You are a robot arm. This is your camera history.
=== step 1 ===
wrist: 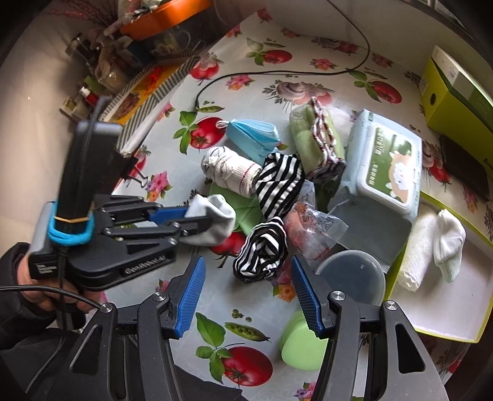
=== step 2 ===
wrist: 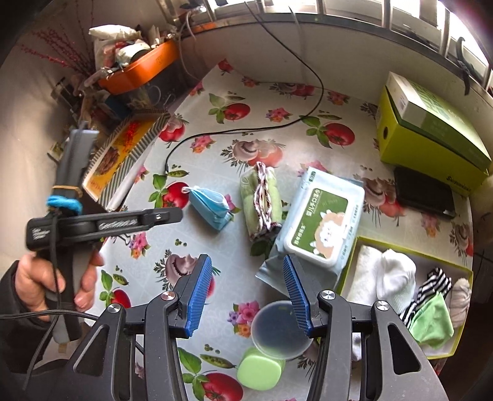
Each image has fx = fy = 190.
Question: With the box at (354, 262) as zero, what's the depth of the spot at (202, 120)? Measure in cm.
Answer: 20.9 centimetres

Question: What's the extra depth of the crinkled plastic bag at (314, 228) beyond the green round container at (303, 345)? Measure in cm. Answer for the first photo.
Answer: 4.8 centimetres

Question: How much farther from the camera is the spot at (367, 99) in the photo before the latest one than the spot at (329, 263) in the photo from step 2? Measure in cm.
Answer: 5.5 centimetres

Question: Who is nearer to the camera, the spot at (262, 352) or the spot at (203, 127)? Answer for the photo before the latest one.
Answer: the spot at (262, 352)

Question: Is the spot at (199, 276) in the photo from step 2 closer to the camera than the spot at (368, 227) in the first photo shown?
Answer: yes

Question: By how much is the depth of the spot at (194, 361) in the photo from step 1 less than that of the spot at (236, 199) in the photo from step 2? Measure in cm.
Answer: 12.3 centimetres

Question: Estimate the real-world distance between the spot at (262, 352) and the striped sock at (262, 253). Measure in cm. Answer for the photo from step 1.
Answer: 12.9 centimetres

